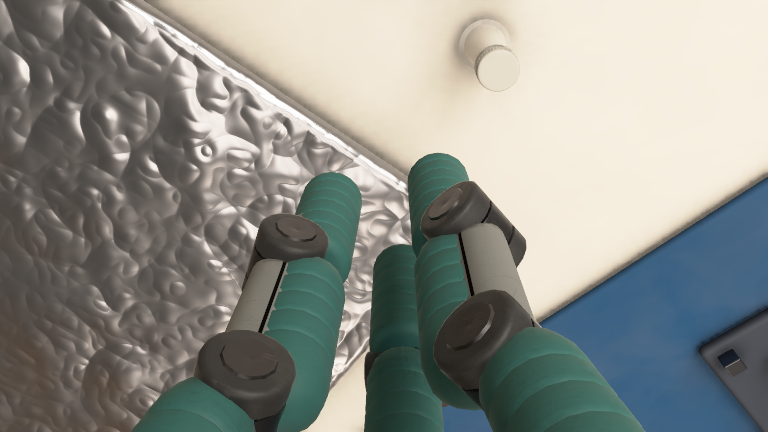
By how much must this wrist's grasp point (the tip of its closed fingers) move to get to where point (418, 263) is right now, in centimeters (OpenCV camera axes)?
(0.5, 0.4, -4.1)

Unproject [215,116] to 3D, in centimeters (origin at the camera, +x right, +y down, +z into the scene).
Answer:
(-8.3, -4.9, 32.2)

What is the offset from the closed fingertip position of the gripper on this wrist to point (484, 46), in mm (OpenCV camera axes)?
(42, -79, 117)

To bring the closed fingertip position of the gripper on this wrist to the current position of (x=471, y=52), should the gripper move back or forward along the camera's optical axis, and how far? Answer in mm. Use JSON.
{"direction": "forward", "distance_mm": 129}

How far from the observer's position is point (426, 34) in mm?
316

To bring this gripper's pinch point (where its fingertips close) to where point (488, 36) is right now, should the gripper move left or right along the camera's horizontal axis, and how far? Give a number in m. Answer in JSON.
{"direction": "right", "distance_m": 0.045}

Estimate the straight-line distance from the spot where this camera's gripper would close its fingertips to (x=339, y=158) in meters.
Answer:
0.169

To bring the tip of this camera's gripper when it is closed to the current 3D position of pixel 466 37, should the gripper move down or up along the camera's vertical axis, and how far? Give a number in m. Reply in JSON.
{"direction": "up", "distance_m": 0.090}

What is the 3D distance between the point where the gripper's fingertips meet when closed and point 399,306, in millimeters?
20

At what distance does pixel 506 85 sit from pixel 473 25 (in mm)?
52

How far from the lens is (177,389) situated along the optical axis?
0.092m

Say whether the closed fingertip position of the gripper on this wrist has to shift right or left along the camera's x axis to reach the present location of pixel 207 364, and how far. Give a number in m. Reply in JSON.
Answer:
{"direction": "left", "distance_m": 0.027}

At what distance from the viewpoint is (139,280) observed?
36.7 centimetres

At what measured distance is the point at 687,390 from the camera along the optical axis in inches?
15.83

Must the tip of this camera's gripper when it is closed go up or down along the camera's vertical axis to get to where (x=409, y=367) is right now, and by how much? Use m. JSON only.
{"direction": "down", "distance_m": 0.026}

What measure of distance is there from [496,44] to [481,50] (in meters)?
0.012

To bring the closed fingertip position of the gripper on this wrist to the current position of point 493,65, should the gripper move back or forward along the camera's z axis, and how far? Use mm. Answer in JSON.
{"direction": "forward", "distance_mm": 101}

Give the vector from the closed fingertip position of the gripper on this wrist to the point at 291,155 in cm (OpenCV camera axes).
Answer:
(-4.8, -3.6, 16.4)

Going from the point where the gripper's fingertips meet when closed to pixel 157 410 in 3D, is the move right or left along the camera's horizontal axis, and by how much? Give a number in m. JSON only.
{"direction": "left", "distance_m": 0.032}
